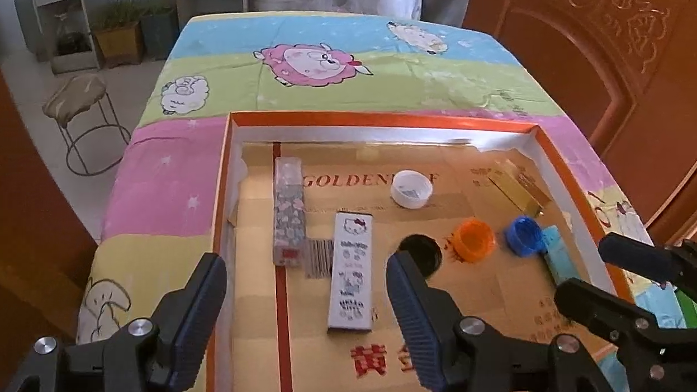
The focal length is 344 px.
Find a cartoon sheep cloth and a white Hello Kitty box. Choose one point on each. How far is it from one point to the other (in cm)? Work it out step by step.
Cartoon sheep cloth: pixel (313, 64), depth: about 38.9 cm
White Hello Kitty box: pixel (352, 272), depth: about 19.4 cm
Offset in the image plane: about 18.4 cm
Depth offset = 38.9 - 19.4 = 19.5 cm
Distance = sqrt(offset in the image plane^2 + depth offset^2) = sqrt(18.4^2 + 19.5^2) = 26.8 cm
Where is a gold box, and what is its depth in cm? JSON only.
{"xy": [519, 185], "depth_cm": 24.5}
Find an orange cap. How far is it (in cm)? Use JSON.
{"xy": [476, 239], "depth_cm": 22.0}
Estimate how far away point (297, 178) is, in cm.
23.3
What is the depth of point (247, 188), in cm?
25.0
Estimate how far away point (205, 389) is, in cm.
12.8
